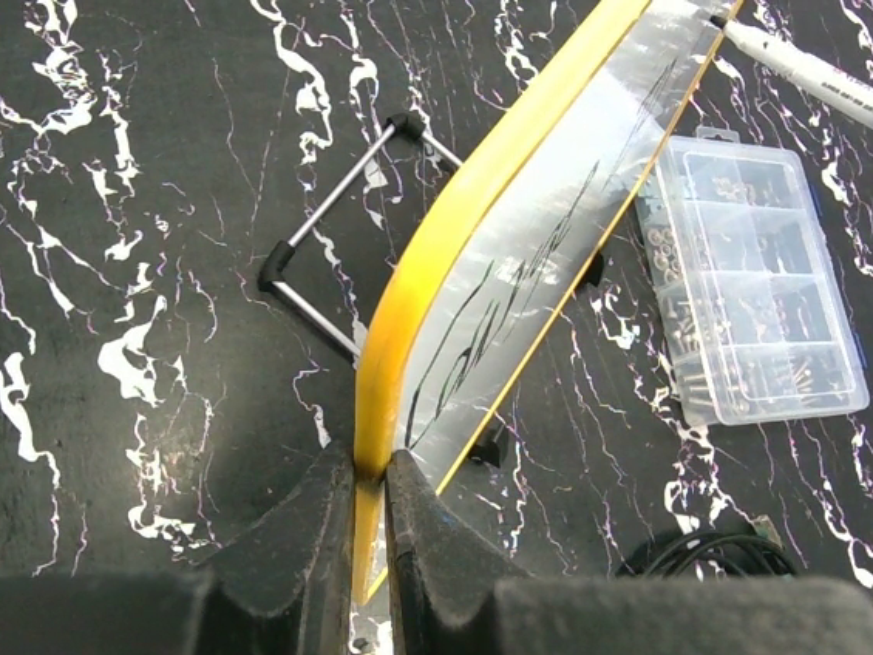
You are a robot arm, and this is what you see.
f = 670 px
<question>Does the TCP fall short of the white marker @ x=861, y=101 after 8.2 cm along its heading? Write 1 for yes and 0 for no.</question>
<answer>1</answer>
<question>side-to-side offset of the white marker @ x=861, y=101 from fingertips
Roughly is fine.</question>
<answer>right 17 cm</answer>
